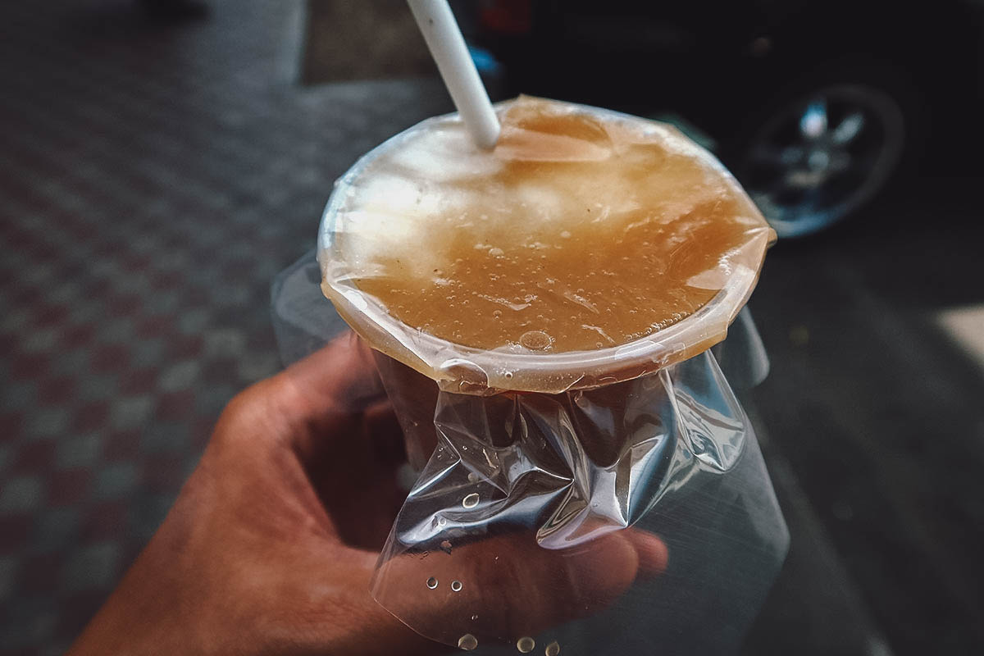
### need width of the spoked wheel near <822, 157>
0.41 meters

